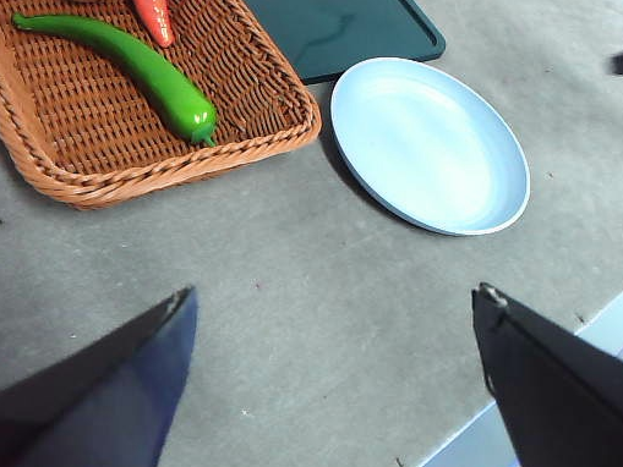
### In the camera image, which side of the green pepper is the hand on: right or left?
right

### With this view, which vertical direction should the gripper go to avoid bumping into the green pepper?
down

